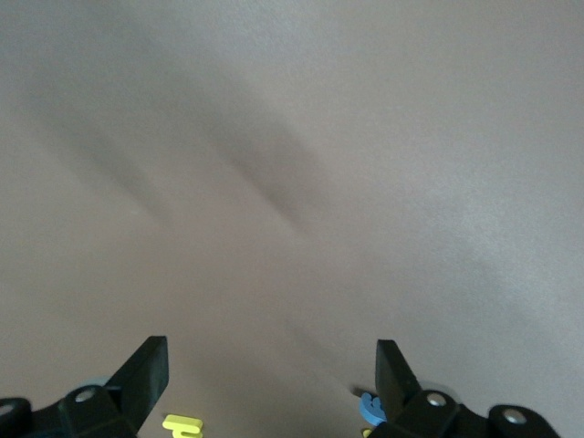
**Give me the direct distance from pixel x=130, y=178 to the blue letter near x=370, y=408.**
roughly 25 cm

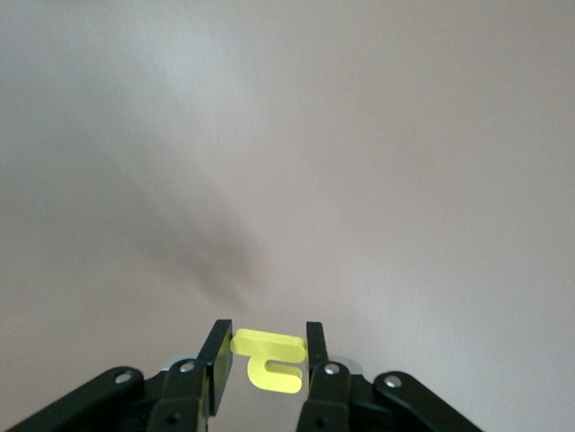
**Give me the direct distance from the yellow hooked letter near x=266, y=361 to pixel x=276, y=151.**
roughly 13 cm

